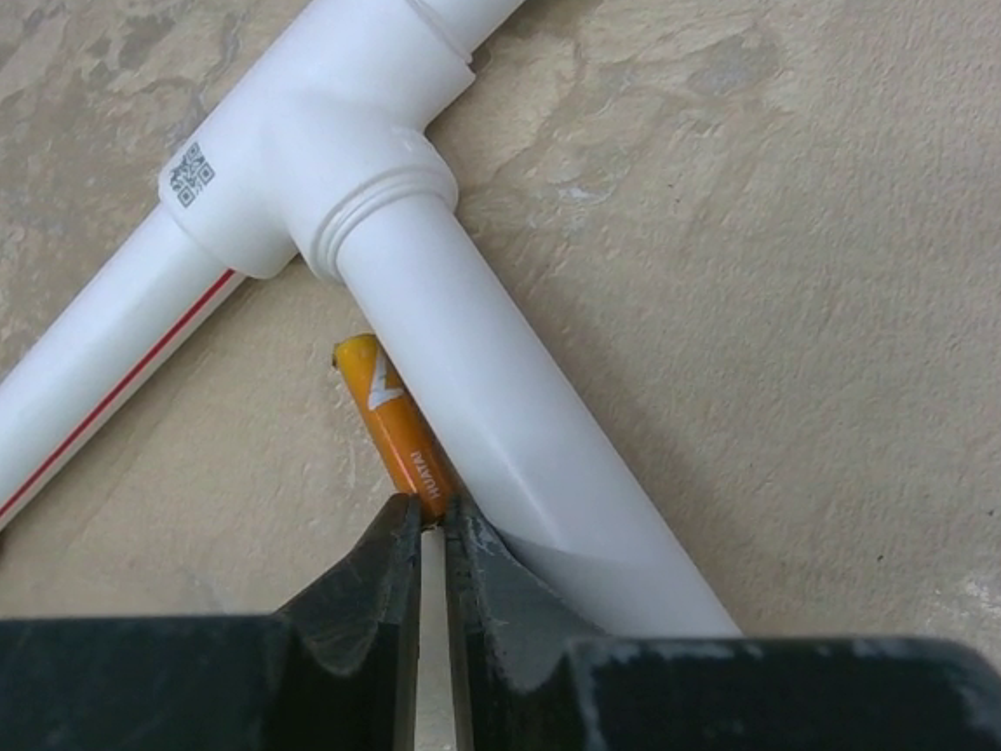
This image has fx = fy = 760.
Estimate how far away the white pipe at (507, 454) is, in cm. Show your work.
Physical size: about 2.4 cm
Endpoints: (466, 483), (583, 403)
Size in the image = sqrt((583 - 466)^2 + (483 - 403)^2) = 142 px
Distance = focal length * physical size / size in the image = 760 * 2.4 / 142 = 12.8 cm
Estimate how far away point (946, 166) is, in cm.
12.3
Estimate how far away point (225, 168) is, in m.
0.154
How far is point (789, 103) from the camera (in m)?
0.136
